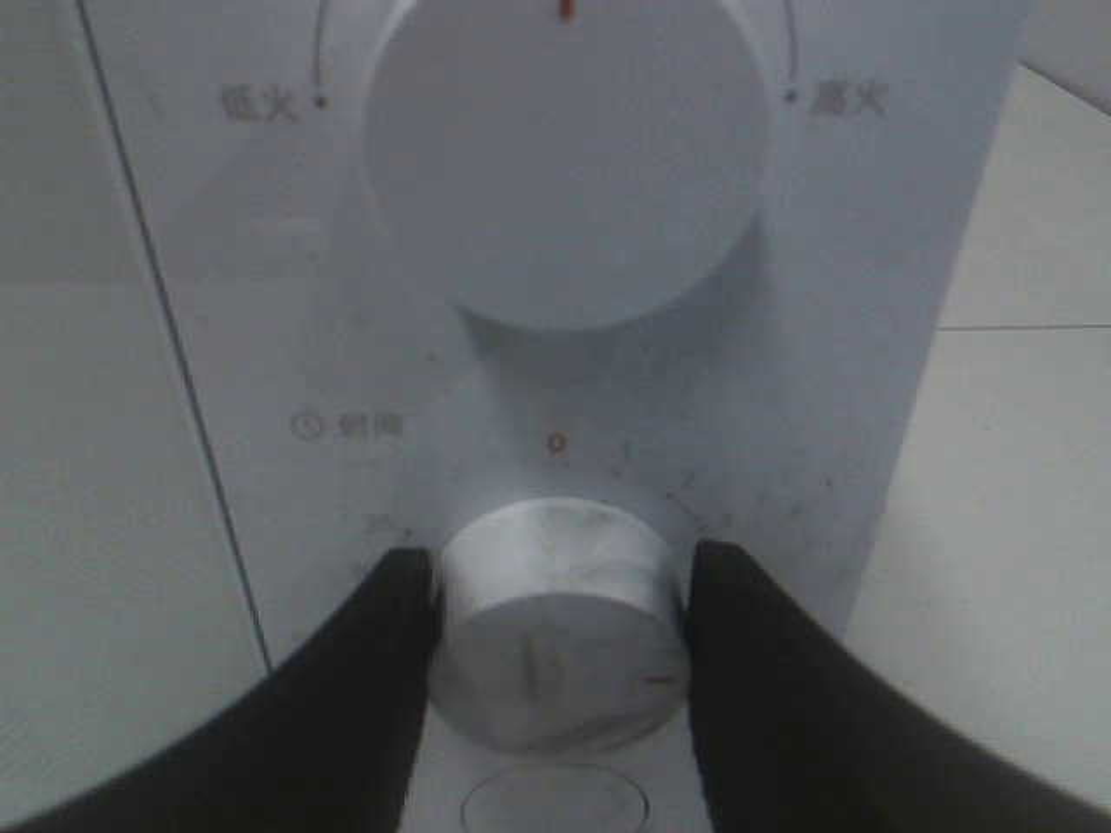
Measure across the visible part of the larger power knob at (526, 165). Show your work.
Physical span ≈ 3.9 cm
Opposite edges: (367, 165), (762, 165)
Span in pixels = 762 − 367 = 395 px
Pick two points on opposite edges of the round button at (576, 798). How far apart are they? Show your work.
Physical span ≈ 3.3 cm
Opposite edges: (466, 798), (646, 798)
Span in pixels = 646 − 466 = 180 px
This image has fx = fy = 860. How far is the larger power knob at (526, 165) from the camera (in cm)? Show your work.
Distance from the camera = focal length × physical span ÷ span in pixels = 860 × 3.9 ÷ 395 = 8.5 cm
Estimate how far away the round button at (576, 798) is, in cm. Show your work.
Distance from the camera = focal length × physical span ÷ span in pixels = 860 × 3.3 ÷ 180 = 15.8 cm
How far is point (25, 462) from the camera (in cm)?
12.5
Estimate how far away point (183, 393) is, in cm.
11.6
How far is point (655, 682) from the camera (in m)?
0.12
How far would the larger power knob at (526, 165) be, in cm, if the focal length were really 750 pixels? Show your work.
Distance from the camera = focal length × physical span ÷ span in pixels = 750 × 3.9 ÷ 395 = 7.4 cm
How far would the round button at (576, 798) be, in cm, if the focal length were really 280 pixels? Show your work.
Distance from the camera = focal length × physical span ÷ span in pixels = 280 × 3.3 ÷ 180 = 5.1 cm
